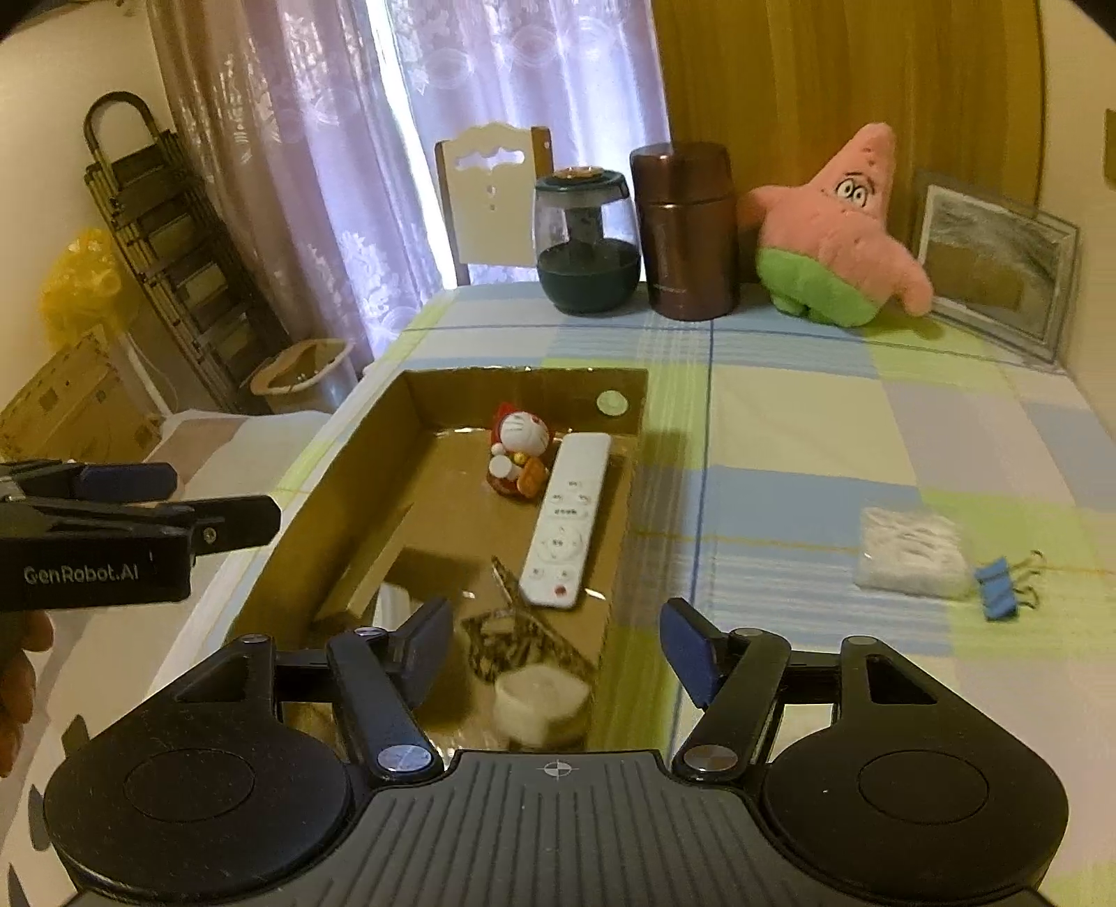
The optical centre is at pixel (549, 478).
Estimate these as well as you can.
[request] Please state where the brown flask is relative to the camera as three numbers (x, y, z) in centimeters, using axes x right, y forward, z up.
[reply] (13.8, 49.0, 26.4)
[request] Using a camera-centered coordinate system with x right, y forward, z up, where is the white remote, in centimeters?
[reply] (0.7, 35.1, -2.5)
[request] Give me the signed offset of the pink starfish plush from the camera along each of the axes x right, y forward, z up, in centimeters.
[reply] (28.4, 42.0, 25.1)
